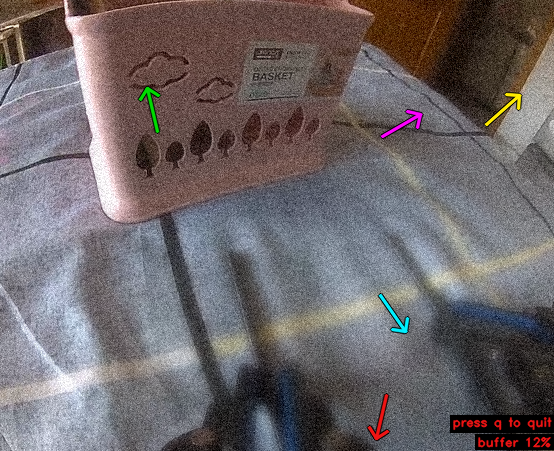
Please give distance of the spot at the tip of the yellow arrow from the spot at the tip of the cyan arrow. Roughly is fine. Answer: Best guess: 293 cm.
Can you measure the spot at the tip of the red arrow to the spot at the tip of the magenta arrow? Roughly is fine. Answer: They're about 33 cm apart.
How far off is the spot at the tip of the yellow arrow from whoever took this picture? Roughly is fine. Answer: Depth: 198 cm.
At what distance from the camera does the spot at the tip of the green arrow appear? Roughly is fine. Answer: Somewhere near 12 cm.
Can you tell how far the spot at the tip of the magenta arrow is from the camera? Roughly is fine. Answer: The spot at the tip of the magenta arrow sits about 33 cm away.
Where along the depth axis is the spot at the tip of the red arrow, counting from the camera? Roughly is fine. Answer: Somewhere near 11 cm.
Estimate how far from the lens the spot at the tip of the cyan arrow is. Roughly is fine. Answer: I'd say 14 cm.
